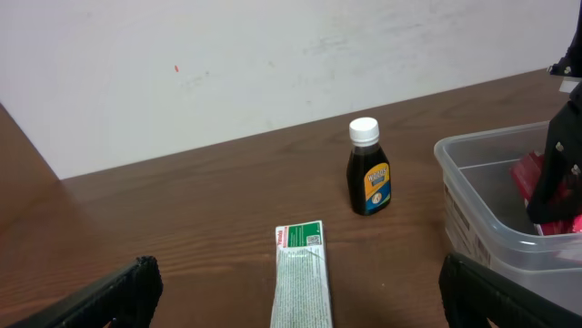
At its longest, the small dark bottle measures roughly 0.112 m.
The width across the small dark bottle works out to 0.044 m.
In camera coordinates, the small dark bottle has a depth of 0.315 m.
